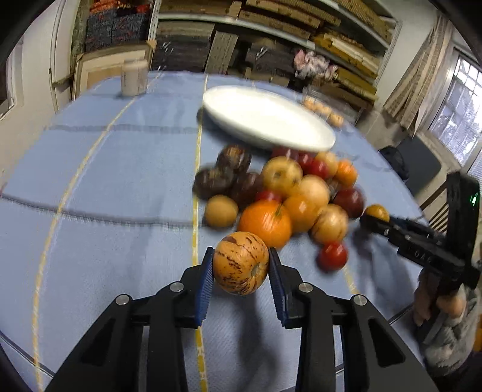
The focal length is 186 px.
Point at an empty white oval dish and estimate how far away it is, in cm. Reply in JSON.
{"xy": [268, 121], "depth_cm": 34.1}
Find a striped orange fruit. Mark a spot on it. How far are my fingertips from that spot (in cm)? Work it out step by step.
Where the fingertips would meet: at (241, 253), depth ≈ 13.1 cm
Striped orange fruit: at (241, 265), depth ≈ 9.2 cm
Forward = object depth - fingertip depth = 9.2 - 13.1 = -3.9 cm
Right of the fingertips ≈ 0.0 cm
Down from the fingertips ≈ -0.4 cm
Total distance = sqrt(forward^2 + right^2 + down^2) = sqrt((-3.9)^2 + 0.0^2 + (-0.4)^2) = 3.9 cm
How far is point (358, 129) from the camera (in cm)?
151.9
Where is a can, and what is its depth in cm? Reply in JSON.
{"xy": [133, 77], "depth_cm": 27.5}
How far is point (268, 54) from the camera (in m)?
1.003
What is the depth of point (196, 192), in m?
0.181
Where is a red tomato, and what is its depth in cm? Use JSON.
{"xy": [331, 256], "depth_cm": 15.3}
